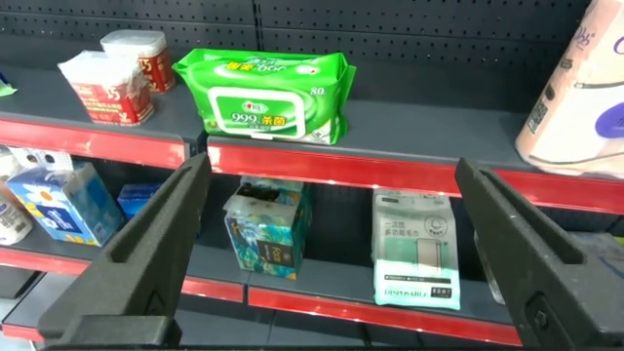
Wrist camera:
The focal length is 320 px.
grip width for the green plastic wipes pack at (x=269, y=96) ... 103 mm.
shallower of the green plastic wipes pack at (x=269, y=96) and the blue carton at (x=137, y=193) ... The green plastic wipes pack.
the green plastic wipes pack at (x=269, y=96) real-world length ... 181 mm.
